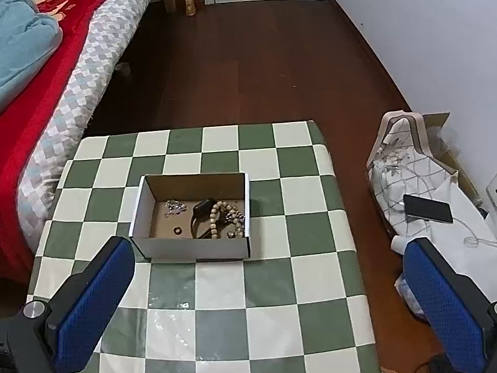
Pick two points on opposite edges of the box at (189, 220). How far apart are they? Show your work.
True size ≈ 14.5 cm
Edges: (189, 174), (190, 261)
Apparent size = √((190 - 189)² + (261 - 174)²) = 87 px
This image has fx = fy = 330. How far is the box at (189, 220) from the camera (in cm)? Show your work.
Depth = focal length × true size / apparent size = 330 × 14.5 / 87 = 55.0 cm
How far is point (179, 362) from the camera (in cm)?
37.8
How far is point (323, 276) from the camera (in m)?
0.478
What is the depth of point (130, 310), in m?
0.428
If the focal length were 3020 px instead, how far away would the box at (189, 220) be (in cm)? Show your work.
Depth = focal length × true size / apparent size = 3020 × 14.5 / 87 = 503.3 cm
